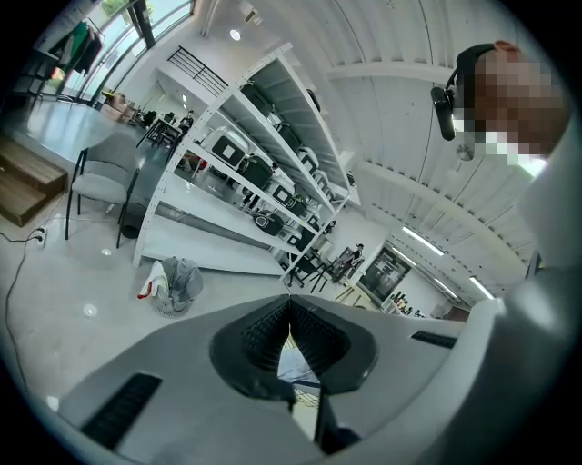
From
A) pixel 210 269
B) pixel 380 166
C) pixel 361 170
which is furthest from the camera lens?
pixel 361 170

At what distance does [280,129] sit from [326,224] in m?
1.534

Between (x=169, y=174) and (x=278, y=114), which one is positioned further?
(x=278, y=114)

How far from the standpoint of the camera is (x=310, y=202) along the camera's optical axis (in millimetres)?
2484

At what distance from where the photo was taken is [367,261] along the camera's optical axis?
4485 mm

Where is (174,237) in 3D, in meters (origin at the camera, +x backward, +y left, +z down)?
(-1.138, 1.156, 0.089)

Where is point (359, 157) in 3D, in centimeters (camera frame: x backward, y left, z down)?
(-250.7, -147.4, -149.9)

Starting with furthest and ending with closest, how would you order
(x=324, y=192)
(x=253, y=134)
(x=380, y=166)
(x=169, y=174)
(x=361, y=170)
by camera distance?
(x=361, y=170) → (x=380, y=166) → (x=324, y=192) → (x=253, y=134) → (x=169, y=174)

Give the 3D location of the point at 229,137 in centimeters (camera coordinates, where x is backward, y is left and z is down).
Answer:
(-85.8, 44.2, -67.6)

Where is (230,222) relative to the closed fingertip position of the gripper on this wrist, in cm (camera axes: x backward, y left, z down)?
(-113.9, 57.0, -11.7)

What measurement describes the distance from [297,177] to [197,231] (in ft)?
4.751

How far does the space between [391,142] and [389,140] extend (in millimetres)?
42

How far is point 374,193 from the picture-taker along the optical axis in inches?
139.47

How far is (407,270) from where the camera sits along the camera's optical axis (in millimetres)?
4428

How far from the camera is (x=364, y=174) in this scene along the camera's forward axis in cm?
298.1

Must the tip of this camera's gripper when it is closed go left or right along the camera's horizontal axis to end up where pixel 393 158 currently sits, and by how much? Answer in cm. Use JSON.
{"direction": "right", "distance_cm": 186.5}

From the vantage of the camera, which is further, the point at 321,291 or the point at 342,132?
the point at 321,291

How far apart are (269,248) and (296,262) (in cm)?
67.3

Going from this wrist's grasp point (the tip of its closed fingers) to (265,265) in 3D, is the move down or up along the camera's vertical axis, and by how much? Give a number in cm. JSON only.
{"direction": "down", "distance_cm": 51.9}

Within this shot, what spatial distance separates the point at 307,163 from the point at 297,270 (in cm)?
196.1

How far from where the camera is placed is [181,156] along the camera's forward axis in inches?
24.74

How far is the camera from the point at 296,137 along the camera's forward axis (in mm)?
1155

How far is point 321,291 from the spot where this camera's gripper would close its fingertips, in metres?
3.350

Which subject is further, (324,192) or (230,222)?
(324,192)

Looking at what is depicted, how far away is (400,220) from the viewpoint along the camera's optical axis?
139.00 inches

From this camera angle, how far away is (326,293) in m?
3.162

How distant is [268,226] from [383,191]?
10.417ft
